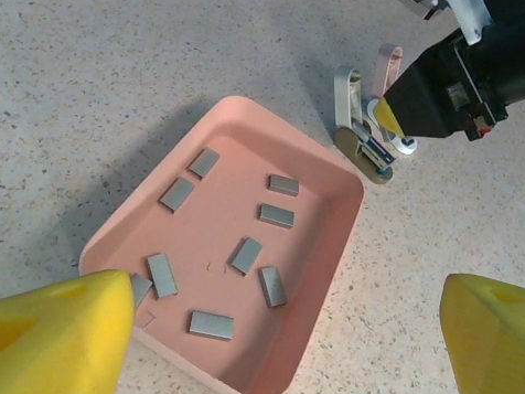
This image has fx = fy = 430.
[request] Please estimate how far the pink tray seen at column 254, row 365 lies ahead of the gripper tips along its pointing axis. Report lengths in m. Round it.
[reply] That'd be 0.10 m.
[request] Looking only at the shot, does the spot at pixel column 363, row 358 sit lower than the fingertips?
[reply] Yes.
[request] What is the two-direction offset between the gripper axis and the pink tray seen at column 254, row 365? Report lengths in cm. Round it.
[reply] It's 2 cm to the left and 17 cm down in the gripper's frame.
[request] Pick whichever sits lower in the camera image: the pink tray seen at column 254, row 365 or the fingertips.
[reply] In the camera image, the pink tray seen at column 254, row 365 appears lower than the fingertips.
